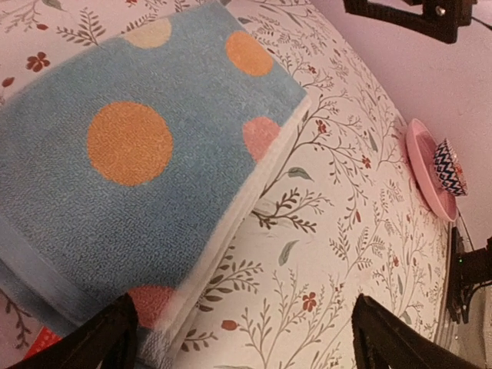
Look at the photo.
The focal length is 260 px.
in-plane offset from the gripper axis to the towel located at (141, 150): 0.051 metres left / 0.048 metres up.
the zigzag-patterned cup separation from fingertips: 0.444 metres.
forward gap from the gripper tips along the gripper's pointing direction to the towel: 0.055 metres.
